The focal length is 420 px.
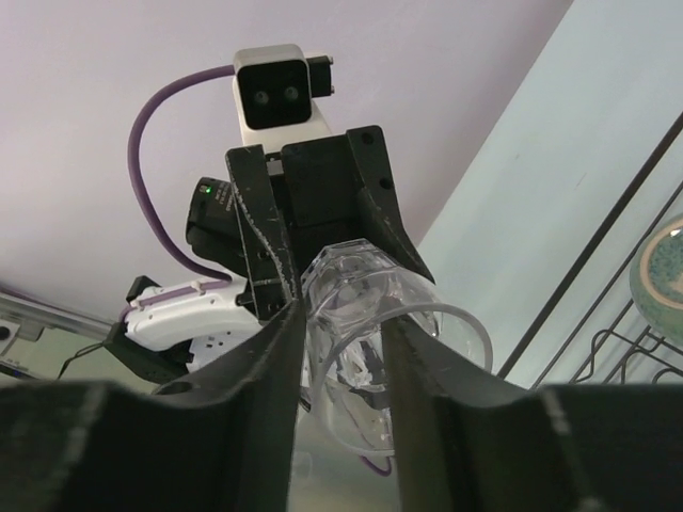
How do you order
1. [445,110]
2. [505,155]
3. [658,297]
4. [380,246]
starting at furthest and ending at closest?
1. [445,110]
2. [505,155]
3. [658,297]
4. [380,246]

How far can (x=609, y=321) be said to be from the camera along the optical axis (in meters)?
0.414

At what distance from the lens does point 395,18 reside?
0.686 meters

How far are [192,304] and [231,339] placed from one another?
0.098 metres

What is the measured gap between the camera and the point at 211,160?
703mm

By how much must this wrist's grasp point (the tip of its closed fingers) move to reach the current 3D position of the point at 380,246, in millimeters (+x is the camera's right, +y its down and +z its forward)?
(19, -23, 65)

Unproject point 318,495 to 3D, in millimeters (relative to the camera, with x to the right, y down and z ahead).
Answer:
(-50, 425, 743)

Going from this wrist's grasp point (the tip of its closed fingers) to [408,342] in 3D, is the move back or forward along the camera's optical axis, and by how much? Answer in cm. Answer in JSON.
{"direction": "back", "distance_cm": 5.0}

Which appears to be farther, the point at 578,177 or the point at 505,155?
the point at 505,155

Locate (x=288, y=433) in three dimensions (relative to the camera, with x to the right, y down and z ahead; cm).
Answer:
(-1.3, 3.8, 9.1)

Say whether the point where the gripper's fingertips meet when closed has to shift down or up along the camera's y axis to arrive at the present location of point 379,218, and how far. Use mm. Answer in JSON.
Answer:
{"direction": "up", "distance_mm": 37}

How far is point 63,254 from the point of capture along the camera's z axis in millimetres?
702

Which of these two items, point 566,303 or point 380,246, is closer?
point 380,246

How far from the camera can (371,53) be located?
69.9cm

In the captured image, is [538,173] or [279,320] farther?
[538,173]

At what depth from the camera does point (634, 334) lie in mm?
389

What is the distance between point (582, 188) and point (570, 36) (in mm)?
298

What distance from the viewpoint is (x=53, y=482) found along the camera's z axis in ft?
0.096

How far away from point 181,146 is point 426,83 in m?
0.435

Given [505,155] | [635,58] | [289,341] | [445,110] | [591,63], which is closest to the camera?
[289,341]

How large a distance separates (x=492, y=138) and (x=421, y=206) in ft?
0.614

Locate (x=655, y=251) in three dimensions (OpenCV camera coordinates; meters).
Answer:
(0.224, -0.005, 0.299)

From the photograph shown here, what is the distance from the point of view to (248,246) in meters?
0.234

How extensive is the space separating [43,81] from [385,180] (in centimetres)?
63.1

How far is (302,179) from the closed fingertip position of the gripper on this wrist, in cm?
11.6

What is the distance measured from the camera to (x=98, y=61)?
1.995 ft

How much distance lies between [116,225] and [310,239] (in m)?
0.593
